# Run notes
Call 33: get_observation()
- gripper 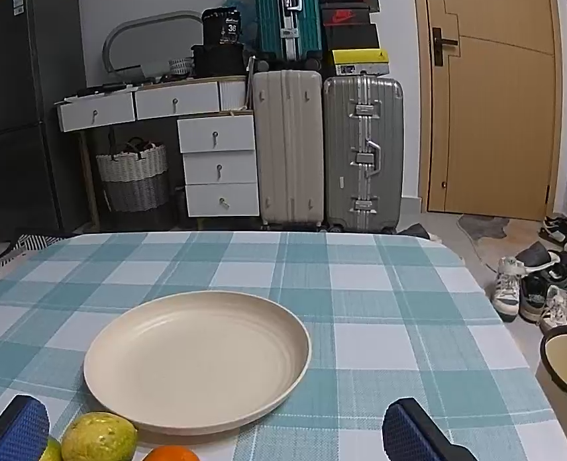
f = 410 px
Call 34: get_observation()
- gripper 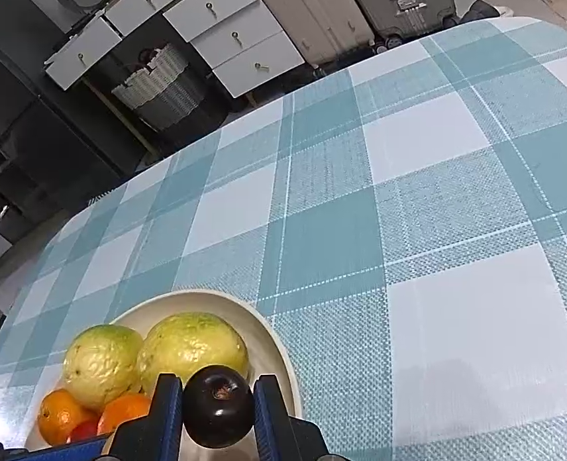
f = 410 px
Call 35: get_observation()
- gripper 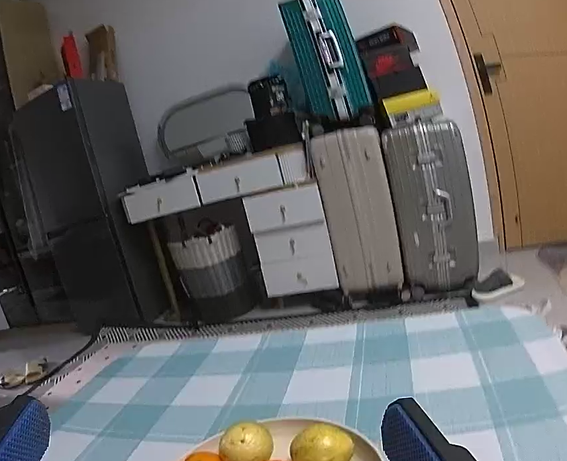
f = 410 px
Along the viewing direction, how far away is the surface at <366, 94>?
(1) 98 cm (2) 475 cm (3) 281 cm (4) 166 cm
4
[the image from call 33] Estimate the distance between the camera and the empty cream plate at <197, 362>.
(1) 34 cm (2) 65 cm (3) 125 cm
1
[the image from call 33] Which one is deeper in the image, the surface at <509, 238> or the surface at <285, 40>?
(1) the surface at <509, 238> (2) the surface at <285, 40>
1
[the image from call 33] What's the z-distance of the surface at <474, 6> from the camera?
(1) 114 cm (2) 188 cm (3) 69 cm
2
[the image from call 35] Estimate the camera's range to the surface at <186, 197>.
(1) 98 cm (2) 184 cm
2
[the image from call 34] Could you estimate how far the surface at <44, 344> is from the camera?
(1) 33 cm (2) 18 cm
1
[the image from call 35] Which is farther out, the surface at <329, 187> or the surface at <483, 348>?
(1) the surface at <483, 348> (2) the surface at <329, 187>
2
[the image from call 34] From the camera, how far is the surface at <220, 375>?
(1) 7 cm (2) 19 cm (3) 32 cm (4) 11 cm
4
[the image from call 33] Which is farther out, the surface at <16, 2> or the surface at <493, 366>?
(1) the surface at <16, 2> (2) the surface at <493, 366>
1
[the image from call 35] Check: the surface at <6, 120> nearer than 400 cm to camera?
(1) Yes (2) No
1
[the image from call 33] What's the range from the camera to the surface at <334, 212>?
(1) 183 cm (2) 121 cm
1
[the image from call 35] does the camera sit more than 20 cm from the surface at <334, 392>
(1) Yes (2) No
1
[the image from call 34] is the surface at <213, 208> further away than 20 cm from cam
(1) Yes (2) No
1
